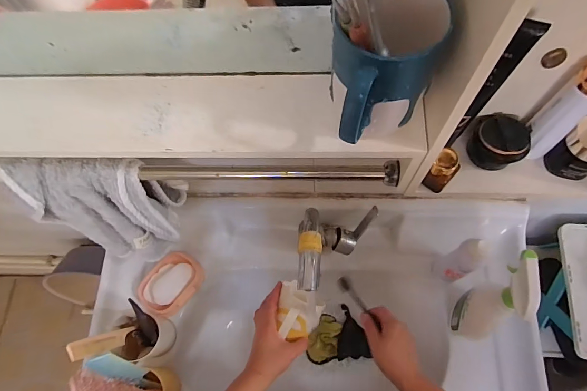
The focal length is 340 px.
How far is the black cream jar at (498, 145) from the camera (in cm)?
39.7
